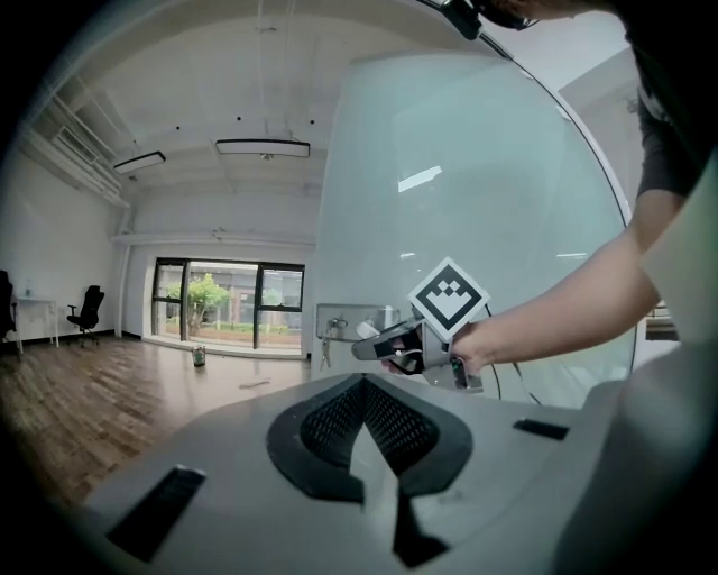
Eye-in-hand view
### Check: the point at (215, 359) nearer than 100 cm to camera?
Nope.

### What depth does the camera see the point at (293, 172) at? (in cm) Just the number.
262.1

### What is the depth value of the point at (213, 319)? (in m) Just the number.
2.833

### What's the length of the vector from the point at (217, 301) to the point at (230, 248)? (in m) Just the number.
1.123

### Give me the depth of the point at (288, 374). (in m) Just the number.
2.248

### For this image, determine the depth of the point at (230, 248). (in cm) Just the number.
285.2

